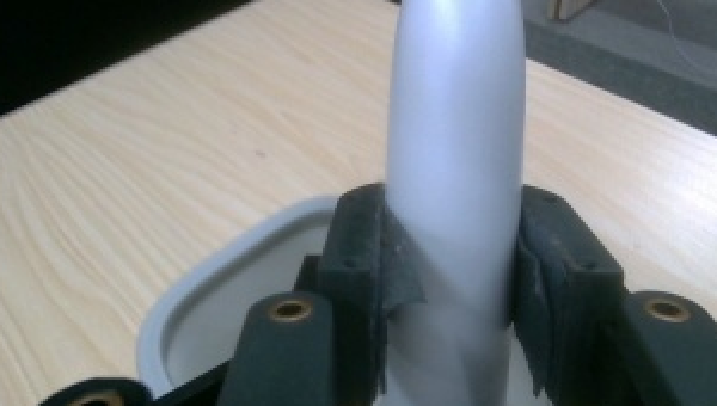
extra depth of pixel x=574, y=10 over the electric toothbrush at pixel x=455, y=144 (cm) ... 141
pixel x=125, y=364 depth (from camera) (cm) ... 25
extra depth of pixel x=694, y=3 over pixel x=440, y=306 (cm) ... 138
